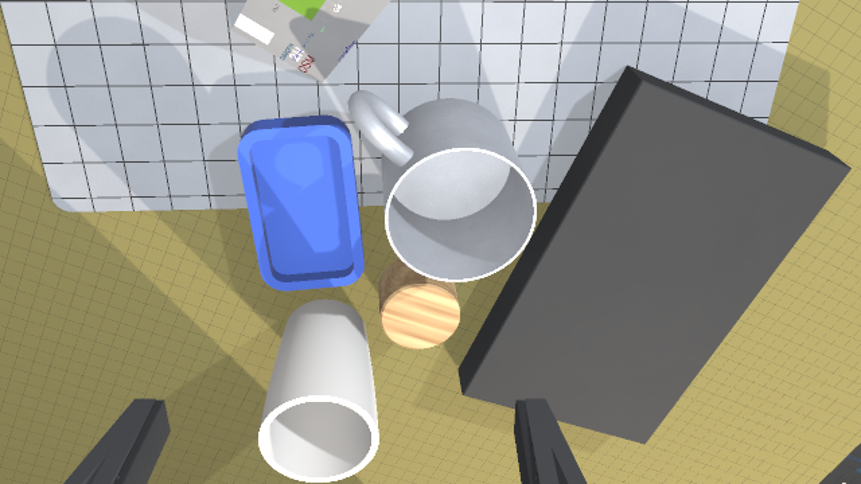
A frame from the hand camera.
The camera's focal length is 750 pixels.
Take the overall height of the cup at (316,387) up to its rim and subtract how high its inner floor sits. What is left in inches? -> About 3.4 inches
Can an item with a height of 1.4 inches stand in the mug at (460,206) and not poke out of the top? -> Yes
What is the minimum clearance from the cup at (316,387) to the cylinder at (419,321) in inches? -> About 0.6 inches
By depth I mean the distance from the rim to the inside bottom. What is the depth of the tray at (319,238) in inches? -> About 0.3 inches
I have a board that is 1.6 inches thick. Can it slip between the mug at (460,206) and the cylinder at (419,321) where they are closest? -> No
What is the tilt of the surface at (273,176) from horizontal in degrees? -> About 0 deg
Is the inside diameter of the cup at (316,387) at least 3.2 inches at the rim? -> No
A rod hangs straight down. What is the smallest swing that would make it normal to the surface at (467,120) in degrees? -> About 90 deg
